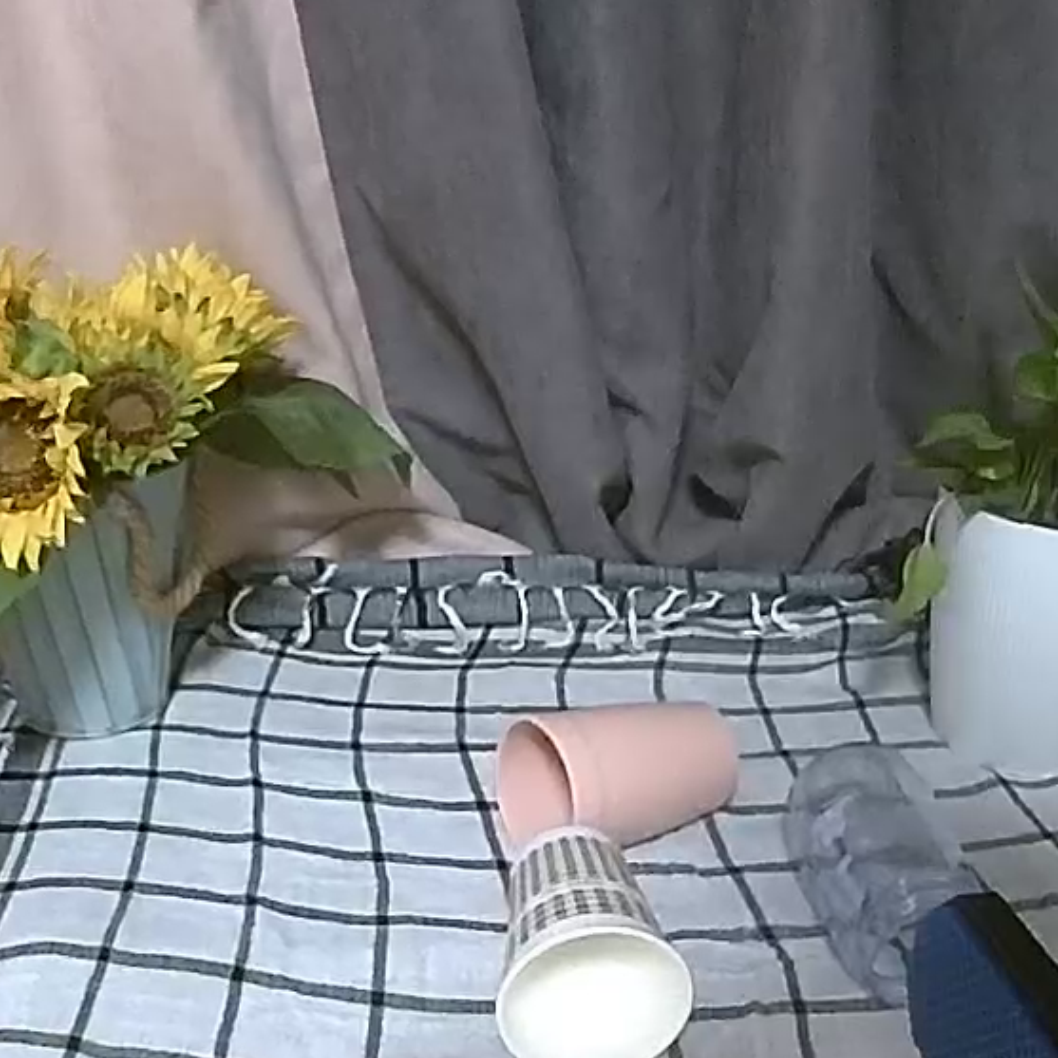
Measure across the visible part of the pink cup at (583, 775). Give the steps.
Actual size ≈ 12.2 cm
Endpoints: (498, 777), (739, 773)
Apparent size = √((739 − 498)² + (777 − 773)²) = 241 px
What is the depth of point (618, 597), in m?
0.772
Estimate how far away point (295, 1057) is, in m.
0.431
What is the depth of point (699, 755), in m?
0.562
